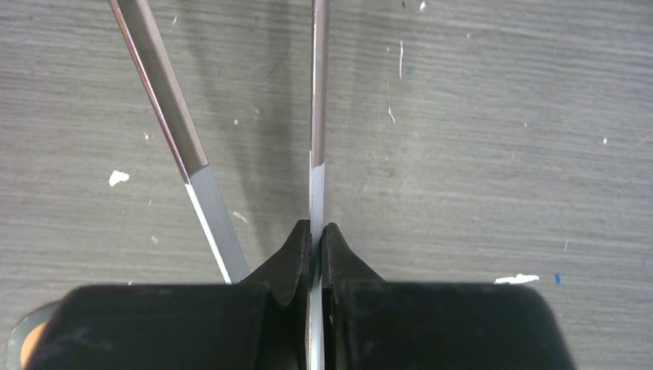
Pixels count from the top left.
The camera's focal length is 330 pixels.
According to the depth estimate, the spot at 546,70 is 17cm from the camera.
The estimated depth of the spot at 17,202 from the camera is 17cm.
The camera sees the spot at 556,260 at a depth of 20cm.
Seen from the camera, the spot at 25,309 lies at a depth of 19cm.
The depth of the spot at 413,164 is 18cm.
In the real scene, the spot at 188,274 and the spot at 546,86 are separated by 22cm, point to point.
